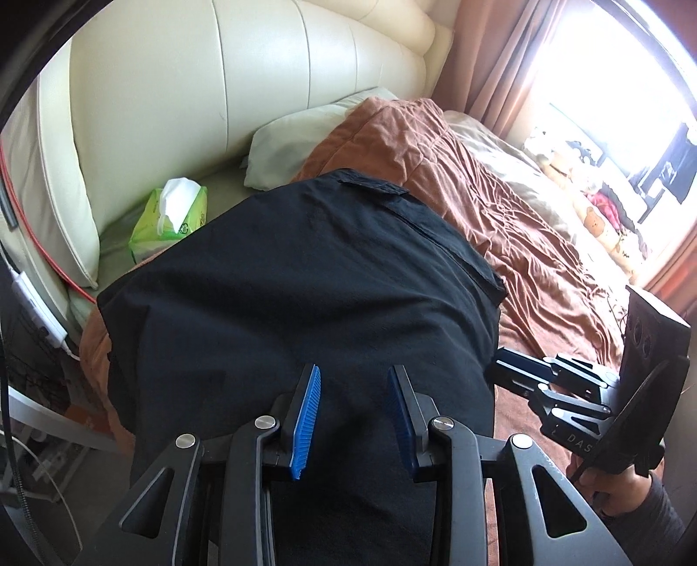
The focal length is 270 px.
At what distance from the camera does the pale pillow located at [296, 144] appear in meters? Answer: 0.371 m
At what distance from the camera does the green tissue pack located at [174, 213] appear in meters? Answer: 0.240 m
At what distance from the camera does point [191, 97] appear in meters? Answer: 0.235 m
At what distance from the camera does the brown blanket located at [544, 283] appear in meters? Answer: 0.512 m
